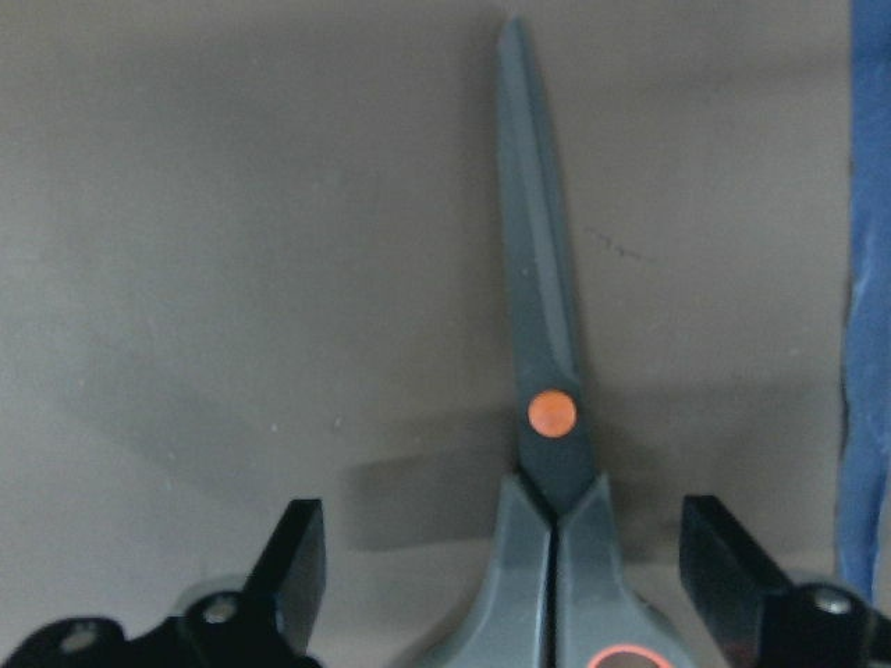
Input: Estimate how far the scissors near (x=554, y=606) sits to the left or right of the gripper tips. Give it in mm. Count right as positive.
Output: +11
